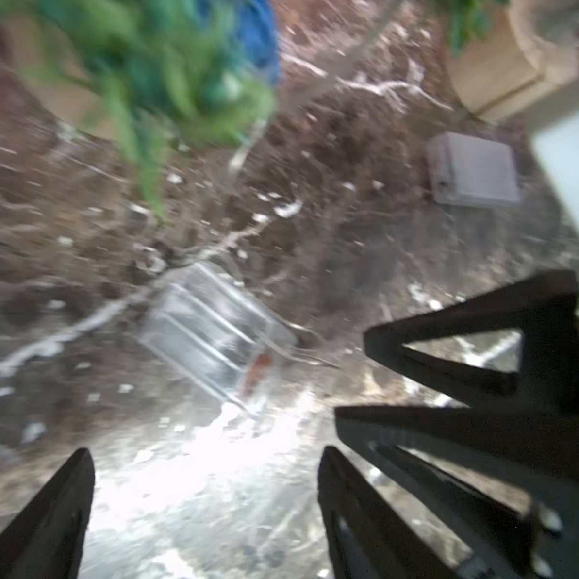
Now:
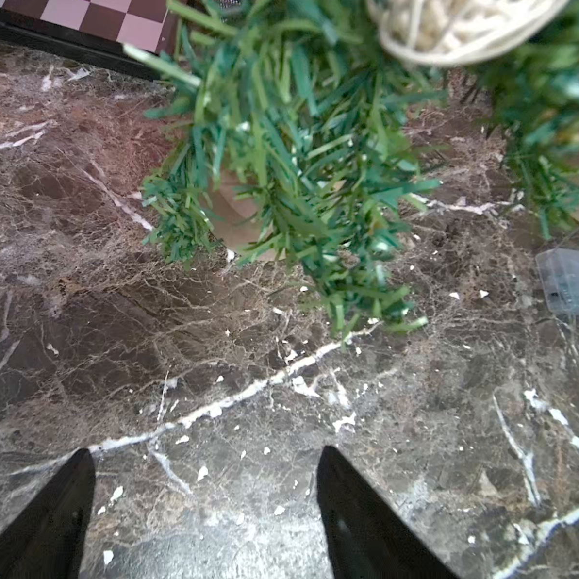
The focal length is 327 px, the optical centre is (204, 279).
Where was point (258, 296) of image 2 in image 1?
[110, 190]
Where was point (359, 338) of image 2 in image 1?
[245, 239]
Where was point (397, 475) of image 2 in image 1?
[284, 390]
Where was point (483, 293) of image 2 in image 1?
[377, 183]
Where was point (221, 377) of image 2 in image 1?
[57, 302]
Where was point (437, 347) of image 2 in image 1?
[329, 245]
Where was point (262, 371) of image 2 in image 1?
[118, 288]
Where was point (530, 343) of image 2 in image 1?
[417, 235]
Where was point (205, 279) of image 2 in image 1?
[27, 166]
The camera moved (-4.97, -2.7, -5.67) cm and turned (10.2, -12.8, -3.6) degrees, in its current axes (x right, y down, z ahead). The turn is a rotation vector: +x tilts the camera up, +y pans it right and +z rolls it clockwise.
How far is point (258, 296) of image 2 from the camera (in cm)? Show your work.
Match in image 1: (110, 190)
Lens distortion: small
With the camera's turn undone = (110, 190) rotated by (-10.2, 12.8, 3.6) degrees = (191, 249)
Disparity in x = 191 − 258 = -67 px
Pixels from centre = 191 − 204 = -13 px
Depth = (focal length × move right − pixels from centre × move ahead) / disparity = (327 × (-4.97) − (-13) × (-5.67)) / (-67) = (-1625.19 − 73.71) / (-67) = -1698.9 / (-67) = 25.4 cm
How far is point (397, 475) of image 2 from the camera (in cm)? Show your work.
Match in image 1: (284, 390)
Lens distortion: small, but non-square pixels can throw off triangulation
Depth ≈ 22.7 cm
